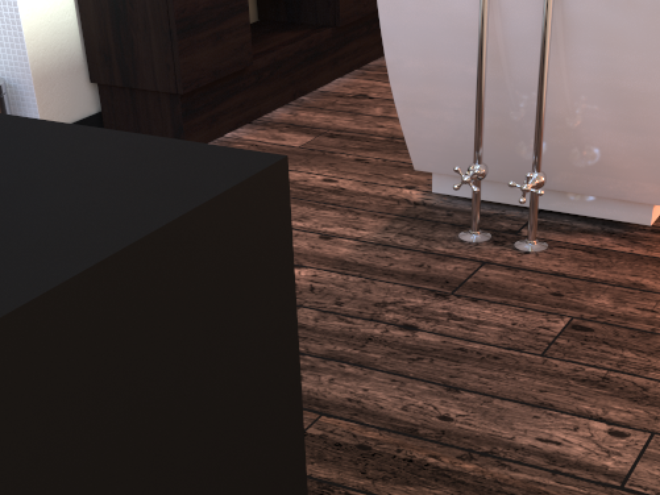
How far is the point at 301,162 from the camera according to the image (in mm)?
3732

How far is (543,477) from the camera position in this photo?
2.07 metres

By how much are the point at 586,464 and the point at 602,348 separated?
1.53 feet

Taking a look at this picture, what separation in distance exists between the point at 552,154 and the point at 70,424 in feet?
7.33

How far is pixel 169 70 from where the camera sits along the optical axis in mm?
3717

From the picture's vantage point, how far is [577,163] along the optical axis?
10.0ft

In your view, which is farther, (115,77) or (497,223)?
(115,77)

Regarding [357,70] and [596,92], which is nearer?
[596,92]

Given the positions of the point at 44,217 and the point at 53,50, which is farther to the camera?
the point at 53,50

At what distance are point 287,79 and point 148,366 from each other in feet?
10.8

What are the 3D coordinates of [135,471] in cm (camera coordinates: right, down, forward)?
(-19, 22, 114)

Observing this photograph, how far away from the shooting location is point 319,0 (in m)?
4.56

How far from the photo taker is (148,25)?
3688mm

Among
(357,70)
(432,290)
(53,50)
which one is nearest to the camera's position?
(432,290)

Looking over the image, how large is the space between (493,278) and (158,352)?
1.83 metres

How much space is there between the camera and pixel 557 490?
2.03m

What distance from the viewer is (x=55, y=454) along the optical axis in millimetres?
1022

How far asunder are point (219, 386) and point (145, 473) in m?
0.14

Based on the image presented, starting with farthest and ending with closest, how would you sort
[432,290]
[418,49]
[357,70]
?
[357,70], [418,49], [432,290]

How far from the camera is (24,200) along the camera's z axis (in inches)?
46.3

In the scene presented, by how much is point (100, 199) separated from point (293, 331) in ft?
1.01

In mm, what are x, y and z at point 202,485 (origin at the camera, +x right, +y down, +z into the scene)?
(-140, 259, 1259)

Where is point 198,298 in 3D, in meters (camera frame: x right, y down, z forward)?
(-0.13, 0.05, 1.18)
